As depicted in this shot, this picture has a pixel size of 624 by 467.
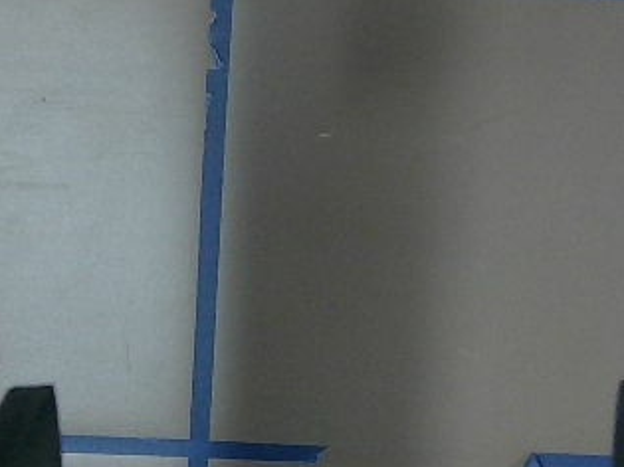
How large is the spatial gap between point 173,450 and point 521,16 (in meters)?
0.269

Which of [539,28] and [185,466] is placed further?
[185,466]

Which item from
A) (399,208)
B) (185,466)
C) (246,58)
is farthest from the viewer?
(185,466)

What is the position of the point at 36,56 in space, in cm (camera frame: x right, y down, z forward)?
(-12.3, -7.9, 40.5)

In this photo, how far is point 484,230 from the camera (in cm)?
44.6

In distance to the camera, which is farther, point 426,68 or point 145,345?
point 145,345

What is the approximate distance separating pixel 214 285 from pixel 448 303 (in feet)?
0.373

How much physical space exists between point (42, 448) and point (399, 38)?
1.033 feet

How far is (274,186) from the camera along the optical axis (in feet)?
1.418

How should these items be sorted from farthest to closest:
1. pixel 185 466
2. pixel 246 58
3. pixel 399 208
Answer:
pixel 185 466
pixel 399 208
pixel 246 58

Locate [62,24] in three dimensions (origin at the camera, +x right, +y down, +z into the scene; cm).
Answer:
(-11.1, -9.3, 40.2)

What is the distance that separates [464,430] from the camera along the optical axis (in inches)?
18.81

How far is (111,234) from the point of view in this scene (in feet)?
1.421

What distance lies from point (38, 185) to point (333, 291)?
0.148 meters

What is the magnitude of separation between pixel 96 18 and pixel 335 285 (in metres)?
0.168

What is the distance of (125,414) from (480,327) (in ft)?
0.591

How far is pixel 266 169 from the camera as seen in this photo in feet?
1.409

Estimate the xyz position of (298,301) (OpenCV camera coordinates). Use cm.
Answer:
(-0.7, 3.3, 45.1)

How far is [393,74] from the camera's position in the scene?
42.0cm

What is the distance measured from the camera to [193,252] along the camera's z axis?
0.439 m

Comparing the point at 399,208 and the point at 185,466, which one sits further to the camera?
the point at 185,466

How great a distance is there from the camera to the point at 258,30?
1.344ft

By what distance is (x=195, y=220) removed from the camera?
0.434 m
